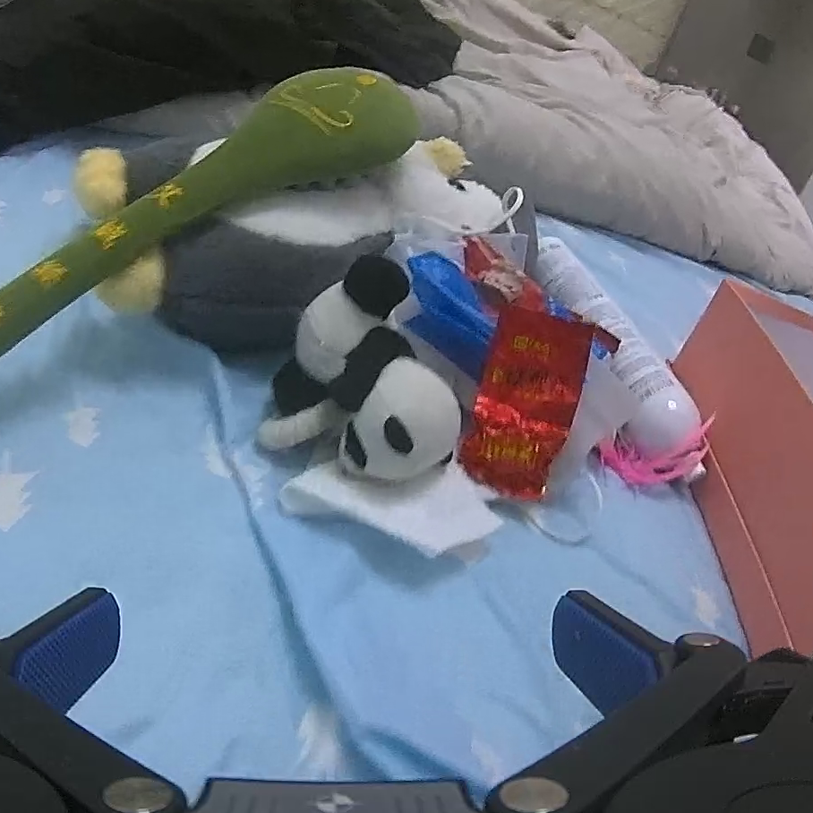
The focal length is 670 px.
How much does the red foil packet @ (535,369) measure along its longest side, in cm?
Around 10.1 cm
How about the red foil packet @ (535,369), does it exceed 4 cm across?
Yep
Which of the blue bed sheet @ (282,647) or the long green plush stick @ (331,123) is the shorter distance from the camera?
The blue bed sheet
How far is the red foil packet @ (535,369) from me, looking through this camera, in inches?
Around 13.9 in
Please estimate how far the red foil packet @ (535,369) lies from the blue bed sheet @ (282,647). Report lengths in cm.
Around 19.7 cm
